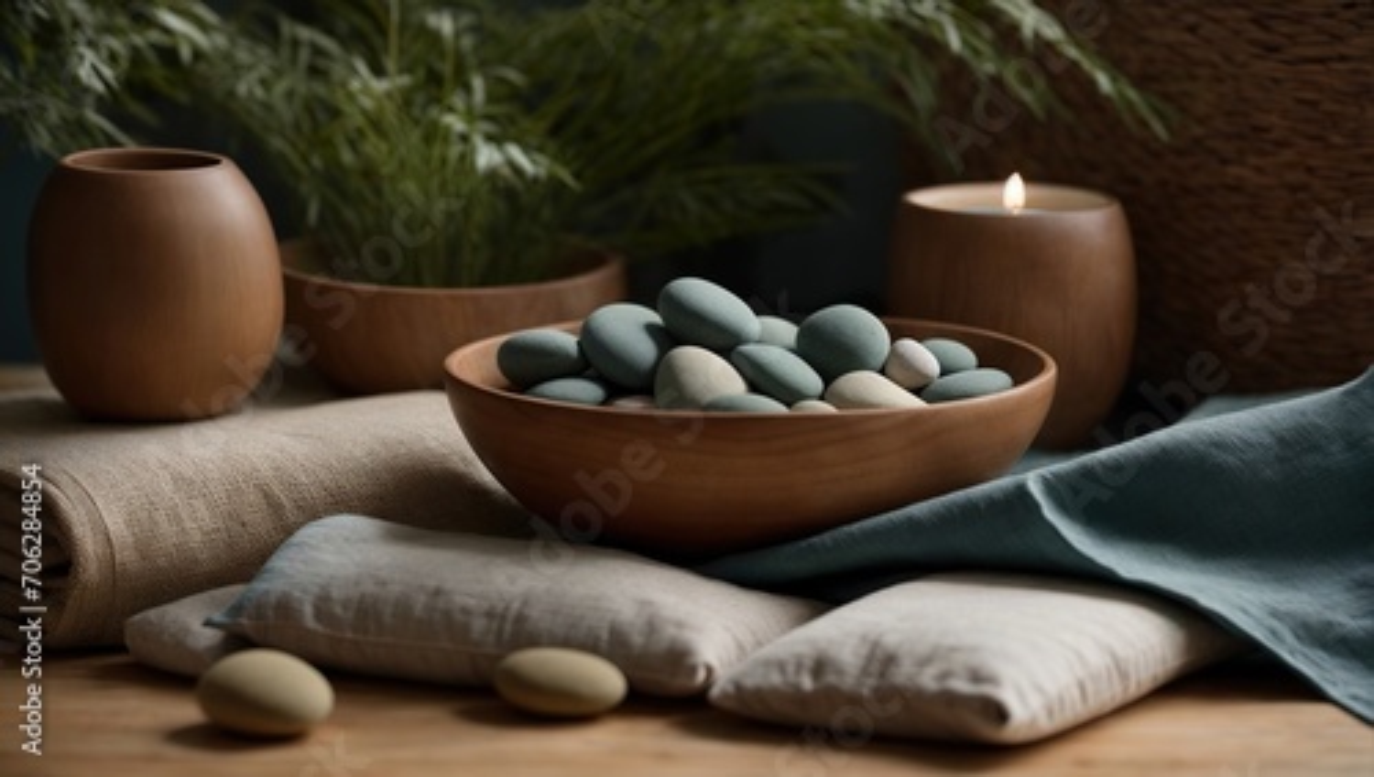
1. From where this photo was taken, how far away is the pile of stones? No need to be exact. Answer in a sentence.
Its depth is about 1.4m.
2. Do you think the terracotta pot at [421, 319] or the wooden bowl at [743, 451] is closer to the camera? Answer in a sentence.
It looks like the wooden bowl is nearer.
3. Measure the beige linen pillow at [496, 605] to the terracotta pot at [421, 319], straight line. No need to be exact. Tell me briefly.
Around 0.3m.
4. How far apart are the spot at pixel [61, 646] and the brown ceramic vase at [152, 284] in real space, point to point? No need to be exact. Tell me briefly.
approx 0.2m
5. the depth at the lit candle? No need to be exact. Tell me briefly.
Estimated at 1.5m.
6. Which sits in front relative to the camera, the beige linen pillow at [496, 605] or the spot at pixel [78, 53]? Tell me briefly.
The beige linen pillow at [496, 605].
